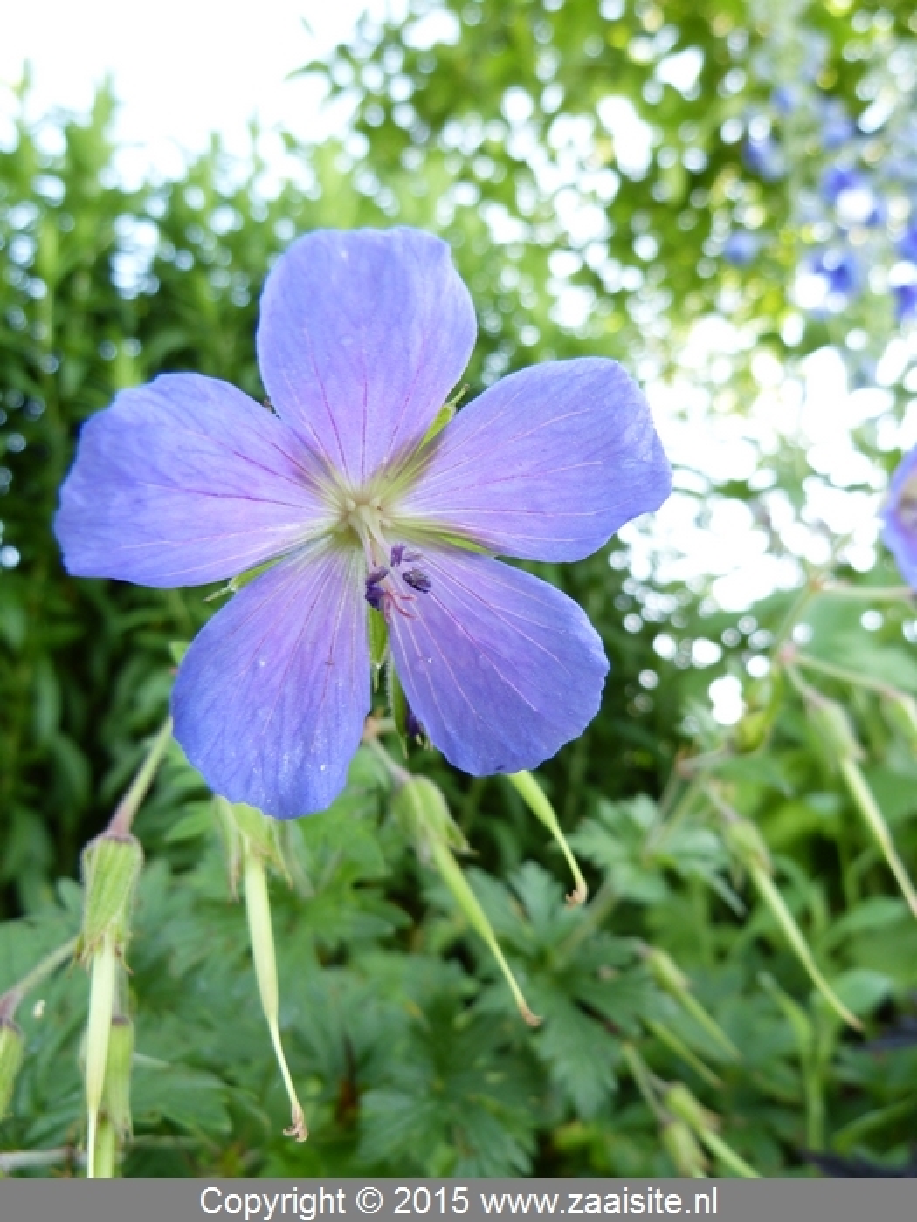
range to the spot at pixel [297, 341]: 4 in.
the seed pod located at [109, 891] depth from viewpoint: 4 in.
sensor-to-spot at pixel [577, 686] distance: 4 in.
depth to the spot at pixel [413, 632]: 4 in.
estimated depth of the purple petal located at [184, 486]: 4 in.
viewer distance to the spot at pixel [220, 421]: 4 in.
